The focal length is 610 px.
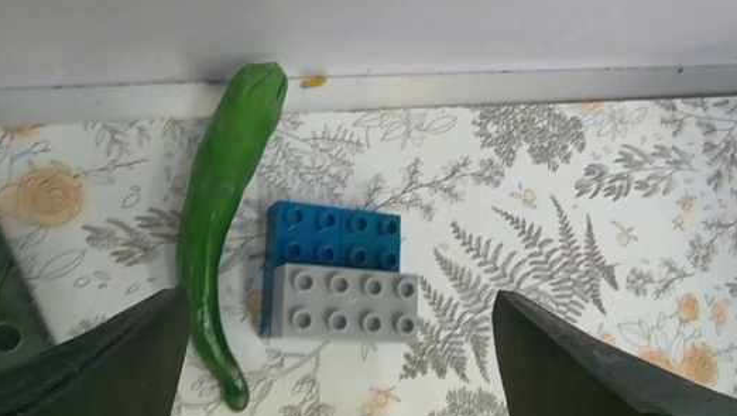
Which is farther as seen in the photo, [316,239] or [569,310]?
[569,310]

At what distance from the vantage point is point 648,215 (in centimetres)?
39.7

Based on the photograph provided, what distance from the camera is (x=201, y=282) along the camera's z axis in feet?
0.854

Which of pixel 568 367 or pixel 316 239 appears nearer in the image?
pixel 568 367

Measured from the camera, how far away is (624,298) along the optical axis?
0.377m

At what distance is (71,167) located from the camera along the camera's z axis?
0.878ft

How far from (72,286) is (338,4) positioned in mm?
165

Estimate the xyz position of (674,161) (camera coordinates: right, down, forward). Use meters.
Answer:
(0.205, -0.031, 0.415)

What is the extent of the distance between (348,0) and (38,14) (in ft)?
0.379

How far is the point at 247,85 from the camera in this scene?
0.911 feet

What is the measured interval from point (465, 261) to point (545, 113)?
11.2 cm

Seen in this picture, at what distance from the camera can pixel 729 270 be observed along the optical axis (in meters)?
0.417

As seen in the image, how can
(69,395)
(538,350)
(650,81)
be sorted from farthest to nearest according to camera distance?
(650,81), (538,350), (69,395)

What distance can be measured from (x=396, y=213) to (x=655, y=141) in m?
0.202

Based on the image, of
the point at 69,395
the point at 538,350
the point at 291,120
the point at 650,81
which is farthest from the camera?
the point at 650,81

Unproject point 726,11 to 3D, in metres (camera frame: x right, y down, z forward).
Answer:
(0.206, -0.113, 0.357)

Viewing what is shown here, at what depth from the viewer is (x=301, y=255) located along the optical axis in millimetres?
276

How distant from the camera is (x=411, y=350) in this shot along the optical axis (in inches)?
12.39

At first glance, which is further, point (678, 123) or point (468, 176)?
point (678, 123)

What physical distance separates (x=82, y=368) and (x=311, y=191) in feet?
0.729

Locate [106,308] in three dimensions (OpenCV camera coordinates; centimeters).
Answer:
(-11.6, 4.4, 26.2)

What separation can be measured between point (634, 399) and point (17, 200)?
0.258m

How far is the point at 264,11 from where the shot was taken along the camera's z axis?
245 mm
